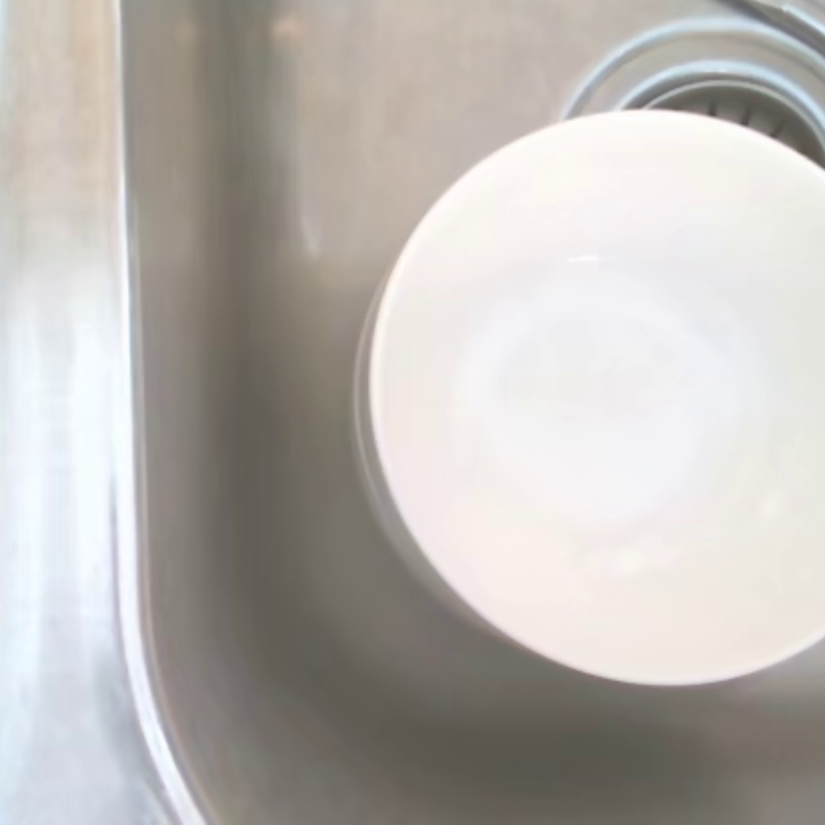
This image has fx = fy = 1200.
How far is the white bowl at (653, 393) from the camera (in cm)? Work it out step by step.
True size ~ 15.4 cm
Edge pixels: (498, 631), (811, 163)
Apparent size = sqrt((811 - 498)**2 + (631 - 163)**2) = 563 px
Depth = focal length * true size / apparent size = 1200 * 15.4 / 563 = 32.8 cm
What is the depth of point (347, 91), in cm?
43.3
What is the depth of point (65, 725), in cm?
22.1
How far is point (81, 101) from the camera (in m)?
0.232
